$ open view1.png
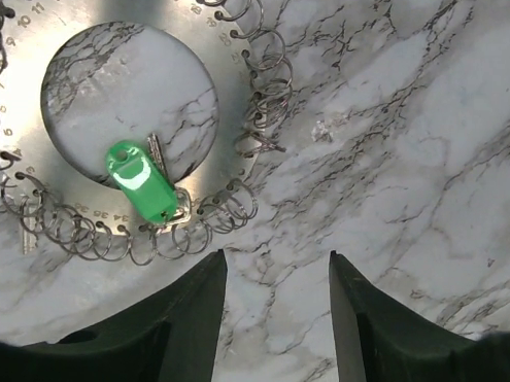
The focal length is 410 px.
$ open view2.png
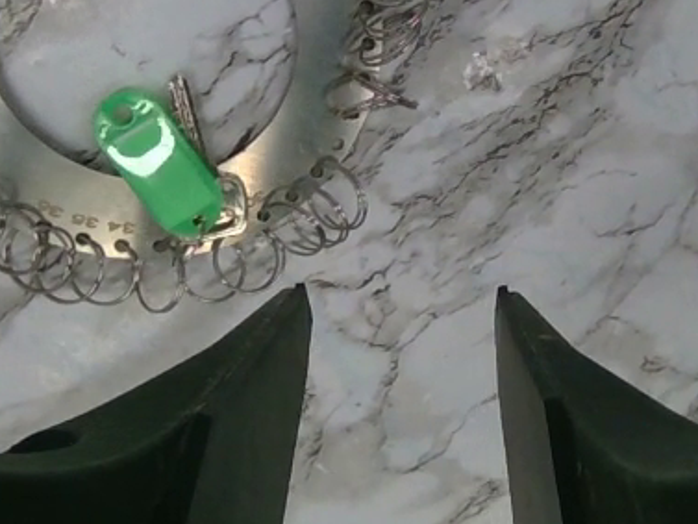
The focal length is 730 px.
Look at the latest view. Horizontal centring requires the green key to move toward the right.
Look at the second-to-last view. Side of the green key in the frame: left.
